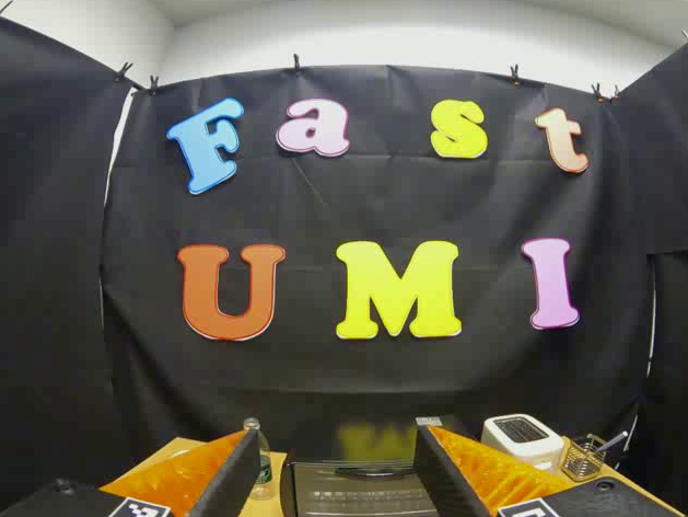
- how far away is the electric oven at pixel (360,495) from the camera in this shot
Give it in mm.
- It's about 432mm away.
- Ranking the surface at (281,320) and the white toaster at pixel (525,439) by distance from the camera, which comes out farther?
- Looks like the surface at (281,320).
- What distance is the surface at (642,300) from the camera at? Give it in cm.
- 76.4cm, roughly.
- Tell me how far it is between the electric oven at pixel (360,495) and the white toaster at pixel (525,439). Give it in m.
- Estimated: 0.333m.
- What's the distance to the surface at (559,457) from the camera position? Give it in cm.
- 43.7cm from the camera.
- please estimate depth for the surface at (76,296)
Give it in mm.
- Depth: 759mm.
